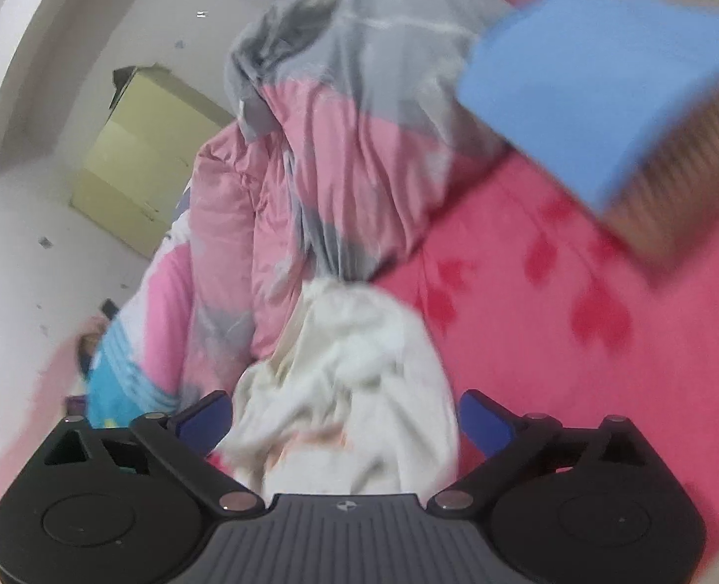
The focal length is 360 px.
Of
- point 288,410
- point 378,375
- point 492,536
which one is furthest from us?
point 288,410

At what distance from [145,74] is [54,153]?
3.745 ft

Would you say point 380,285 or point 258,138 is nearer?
point 380,285

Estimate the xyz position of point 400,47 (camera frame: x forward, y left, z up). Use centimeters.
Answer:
(41.8, -5.6, 32.7)

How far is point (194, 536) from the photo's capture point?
46 mm

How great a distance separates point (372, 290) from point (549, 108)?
33.8 centimetres

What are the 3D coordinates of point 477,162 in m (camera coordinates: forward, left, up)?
(0.444, -0.152, 0.168)

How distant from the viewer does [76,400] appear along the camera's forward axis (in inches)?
42.24

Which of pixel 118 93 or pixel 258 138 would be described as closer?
pixel 258 138

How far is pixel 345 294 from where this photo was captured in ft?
1.680

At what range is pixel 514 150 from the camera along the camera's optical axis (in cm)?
43.7

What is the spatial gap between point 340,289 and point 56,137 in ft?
9.351

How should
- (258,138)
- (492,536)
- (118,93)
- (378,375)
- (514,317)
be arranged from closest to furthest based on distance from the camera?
1. (492,536)
2. (514,317)
3. (378,375)
4. (258,138)
5. (118,93)

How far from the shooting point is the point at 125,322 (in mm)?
874

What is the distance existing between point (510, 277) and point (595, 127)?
0.624 ft

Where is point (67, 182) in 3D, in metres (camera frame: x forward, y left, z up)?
(1.938, 2.054, 0.800)

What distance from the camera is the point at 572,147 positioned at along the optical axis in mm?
201

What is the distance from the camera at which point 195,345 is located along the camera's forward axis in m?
0.772

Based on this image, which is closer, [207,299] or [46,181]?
[207,299]

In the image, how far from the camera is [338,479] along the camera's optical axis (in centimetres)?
33.4

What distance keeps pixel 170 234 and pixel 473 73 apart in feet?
2.495

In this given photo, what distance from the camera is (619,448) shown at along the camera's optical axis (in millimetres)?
70

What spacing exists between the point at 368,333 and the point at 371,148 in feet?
0.805
